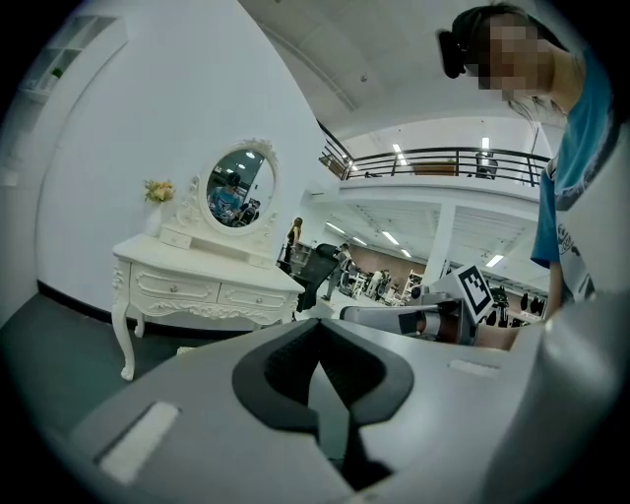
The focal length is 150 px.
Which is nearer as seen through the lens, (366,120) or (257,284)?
(257,284)

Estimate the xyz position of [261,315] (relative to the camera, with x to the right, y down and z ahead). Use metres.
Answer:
(-0.307, 0.366, 0.757)

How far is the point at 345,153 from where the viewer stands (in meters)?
3.372

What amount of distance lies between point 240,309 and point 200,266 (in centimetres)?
29.5

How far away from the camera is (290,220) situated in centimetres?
120.2

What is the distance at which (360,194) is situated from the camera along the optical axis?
9.716ft

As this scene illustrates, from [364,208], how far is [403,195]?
1.683 metres

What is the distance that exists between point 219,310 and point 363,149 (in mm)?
5905

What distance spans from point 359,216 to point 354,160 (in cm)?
154.3

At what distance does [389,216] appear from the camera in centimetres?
366.2

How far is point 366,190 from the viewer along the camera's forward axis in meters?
2.852

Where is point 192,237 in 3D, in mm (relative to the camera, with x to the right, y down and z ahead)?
(-694, -66, 689)

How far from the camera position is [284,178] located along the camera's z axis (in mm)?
1064

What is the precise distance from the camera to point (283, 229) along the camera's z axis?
117.9cm

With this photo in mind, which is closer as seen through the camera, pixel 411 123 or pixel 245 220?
pixel 245 220

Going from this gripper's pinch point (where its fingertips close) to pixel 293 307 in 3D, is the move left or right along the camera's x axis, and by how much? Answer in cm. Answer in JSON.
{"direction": "left", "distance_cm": 15.5}

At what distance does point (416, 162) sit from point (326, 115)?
11.317 ft

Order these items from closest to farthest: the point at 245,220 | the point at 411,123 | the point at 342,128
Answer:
the point at 245,220 < the point at 411,123 < the point at 342,128

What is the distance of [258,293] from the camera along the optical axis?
2.375 ft

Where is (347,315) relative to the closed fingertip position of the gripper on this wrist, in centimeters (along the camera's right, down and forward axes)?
(2.2, 1.1, 2.5)

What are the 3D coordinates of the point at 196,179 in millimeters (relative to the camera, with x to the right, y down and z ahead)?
(-721, -420, 699)

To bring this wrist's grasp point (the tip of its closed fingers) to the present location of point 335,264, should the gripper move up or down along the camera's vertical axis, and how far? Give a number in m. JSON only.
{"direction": "down", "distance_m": 0.113}

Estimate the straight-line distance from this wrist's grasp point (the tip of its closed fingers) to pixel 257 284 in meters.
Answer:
0.675

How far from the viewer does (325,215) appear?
191.65 inches

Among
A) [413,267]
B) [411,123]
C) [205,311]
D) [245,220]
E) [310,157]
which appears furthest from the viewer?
[413,267]

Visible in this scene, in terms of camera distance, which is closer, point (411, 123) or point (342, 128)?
point (411, 123)

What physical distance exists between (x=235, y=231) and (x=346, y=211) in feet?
12.779
